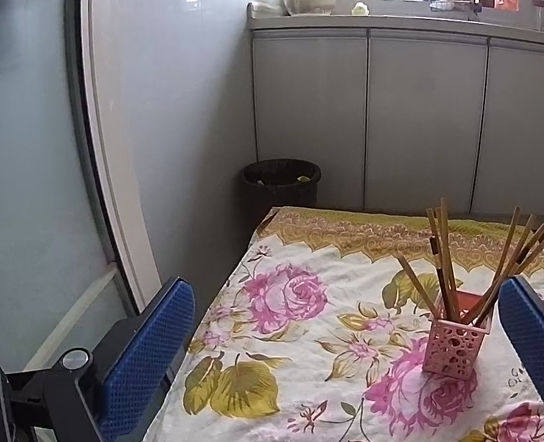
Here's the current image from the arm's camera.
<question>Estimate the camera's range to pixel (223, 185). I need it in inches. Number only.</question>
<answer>44.3</answer>
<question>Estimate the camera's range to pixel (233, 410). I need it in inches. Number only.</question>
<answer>17.0</answer>
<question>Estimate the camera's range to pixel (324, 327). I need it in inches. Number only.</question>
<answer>22.0</answer>
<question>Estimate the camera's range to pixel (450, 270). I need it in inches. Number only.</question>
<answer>17.7</answer>
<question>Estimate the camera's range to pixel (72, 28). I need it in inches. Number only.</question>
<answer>14.2</answer>
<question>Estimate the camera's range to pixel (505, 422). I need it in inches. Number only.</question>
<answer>13.7</answer>
